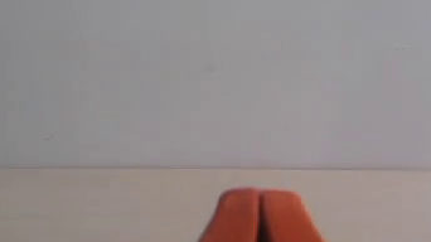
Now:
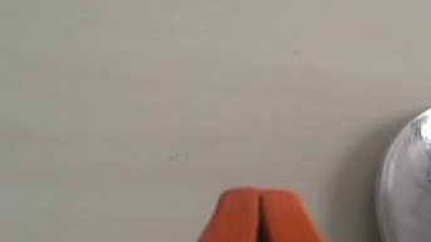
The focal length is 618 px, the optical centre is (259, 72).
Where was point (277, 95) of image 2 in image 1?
out of view
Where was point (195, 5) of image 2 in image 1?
out of view
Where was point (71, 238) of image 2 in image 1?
out of view
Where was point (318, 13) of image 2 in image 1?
out of view
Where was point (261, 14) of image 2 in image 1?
out of view
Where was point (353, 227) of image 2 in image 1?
out of view
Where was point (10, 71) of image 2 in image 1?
out of view
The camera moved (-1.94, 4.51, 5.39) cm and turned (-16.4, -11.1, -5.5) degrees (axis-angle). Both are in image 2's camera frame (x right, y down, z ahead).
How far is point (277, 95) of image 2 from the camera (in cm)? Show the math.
Same point in image 1: out of view, so can't triangulate
Estimated depth ~ 43.9 cm
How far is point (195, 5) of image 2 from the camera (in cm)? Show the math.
Same point in image 1: out of view, so can't triangulate
Estimated depth ~ 52.9 cm
